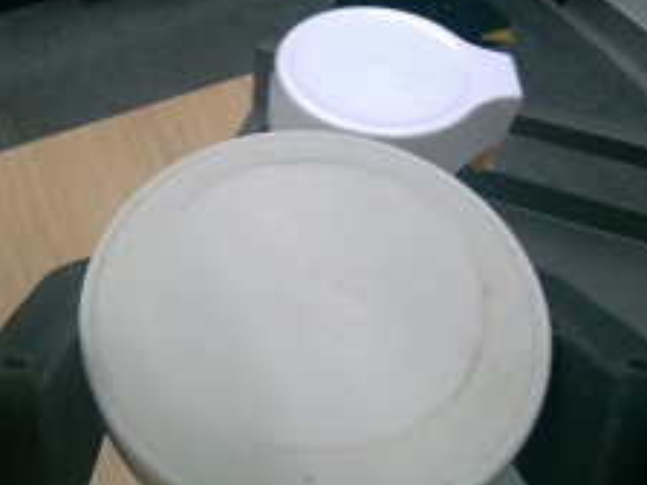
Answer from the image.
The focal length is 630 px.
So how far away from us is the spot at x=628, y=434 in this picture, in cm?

About 7.6cm.

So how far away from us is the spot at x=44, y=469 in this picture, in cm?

About 6.6cm.

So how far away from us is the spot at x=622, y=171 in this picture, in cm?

About 151.8cm.

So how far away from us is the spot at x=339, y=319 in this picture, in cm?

About 7.8cm.

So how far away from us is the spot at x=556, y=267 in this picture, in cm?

About 34.0cm.

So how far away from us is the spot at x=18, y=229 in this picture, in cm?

About 47.9cm.

